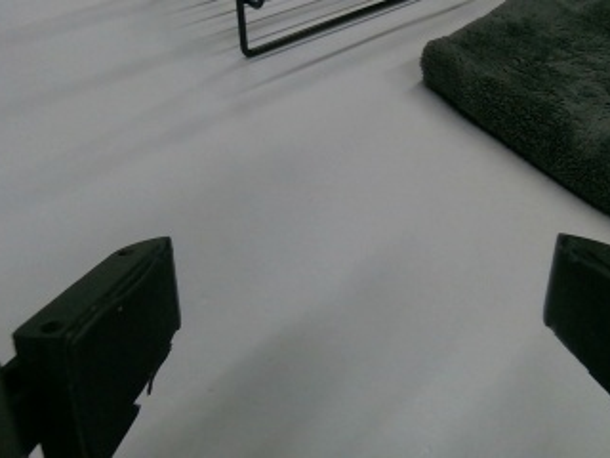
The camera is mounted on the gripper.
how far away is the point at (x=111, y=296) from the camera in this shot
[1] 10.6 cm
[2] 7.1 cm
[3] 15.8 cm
2

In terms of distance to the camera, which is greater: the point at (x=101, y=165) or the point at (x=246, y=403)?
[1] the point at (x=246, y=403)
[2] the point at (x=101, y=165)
2

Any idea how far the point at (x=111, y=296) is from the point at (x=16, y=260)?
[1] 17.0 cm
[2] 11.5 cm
2

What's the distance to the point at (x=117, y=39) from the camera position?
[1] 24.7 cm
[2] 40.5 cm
1

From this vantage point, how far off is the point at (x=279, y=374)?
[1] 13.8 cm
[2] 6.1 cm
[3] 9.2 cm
1

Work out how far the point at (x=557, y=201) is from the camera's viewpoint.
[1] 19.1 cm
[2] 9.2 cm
1

